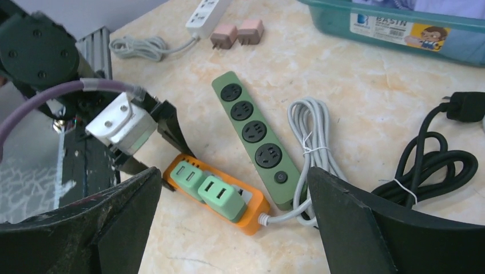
Should a gripper that must stay clear of the green power strip at x=277, y=169 avoid moving right from the plug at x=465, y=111, as seen by the camera?
no
Suppose the image is mirrored so that its top and bottom trade places. Is the plug then on the left or right side?
right
Is the gripper's right side, from the camera's view, the side facing the green power strip at x=277, y=169?
yes
